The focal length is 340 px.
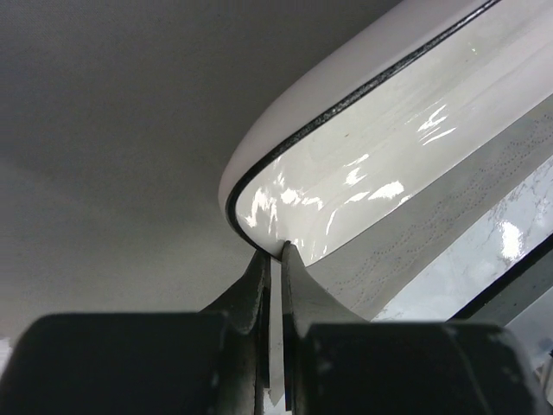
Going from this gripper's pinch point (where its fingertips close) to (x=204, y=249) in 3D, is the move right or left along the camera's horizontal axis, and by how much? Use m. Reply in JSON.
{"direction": "left", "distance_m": 0.039}

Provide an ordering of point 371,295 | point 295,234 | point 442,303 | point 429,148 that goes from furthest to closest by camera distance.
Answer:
point 442,303 → point 371,295 → point 429,148 → point 295,234

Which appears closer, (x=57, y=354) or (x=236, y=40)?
(x=57, y=354)

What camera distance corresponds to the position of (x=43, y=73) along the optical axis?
0.363ft

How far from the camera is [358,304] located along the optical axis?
0.875 feet

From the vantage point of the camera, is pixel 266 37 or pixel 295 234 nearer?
pixel 266 37

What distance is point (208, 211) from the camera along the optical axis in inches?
6.58

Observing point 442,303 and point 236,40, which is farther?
point 442,303

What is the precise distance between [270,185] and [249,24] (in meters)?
0.063

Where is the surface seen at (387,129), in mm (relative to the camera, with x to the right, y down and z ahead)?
(51, -39, 164)

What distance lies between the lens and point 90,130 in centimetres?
12.6

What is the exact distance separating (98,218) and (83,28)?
0.242ft

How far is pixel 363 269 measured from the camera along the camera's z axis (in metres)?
0.246

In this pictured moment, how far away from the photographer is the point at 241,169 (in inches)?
5.01

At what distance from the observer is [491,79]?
7.10 inches

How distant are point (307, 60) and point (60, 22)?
0.092 metres

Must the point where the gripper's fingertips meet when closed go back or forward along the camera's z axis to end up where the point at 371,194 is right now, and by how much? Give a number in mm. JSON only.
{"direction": "forward", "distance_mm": 34}

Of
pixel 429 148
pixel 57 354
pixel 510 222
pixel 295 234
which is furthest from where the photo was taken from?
pixel 510 222

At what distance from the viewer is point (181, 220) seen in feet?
0.534

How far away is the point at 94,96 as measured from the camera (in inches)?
4.74

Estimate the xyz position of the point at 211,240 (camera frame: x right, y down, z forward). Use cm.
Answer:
(-3.7, 1.7, 17.7)

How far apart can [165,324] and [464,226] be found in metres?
0.288

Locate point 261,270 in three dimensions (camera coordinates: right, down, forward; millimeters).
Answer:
(-6, 19, 108)

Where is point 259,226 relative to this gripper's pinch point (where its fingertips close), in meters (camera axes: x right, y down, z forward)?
(-0.007, -0.012, -0.009)

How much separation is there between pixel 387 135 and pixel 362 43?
4.7cm

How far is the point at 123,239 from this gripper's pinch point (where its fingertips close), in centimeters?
7.1

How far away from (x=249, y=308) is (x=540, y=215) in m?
0.402
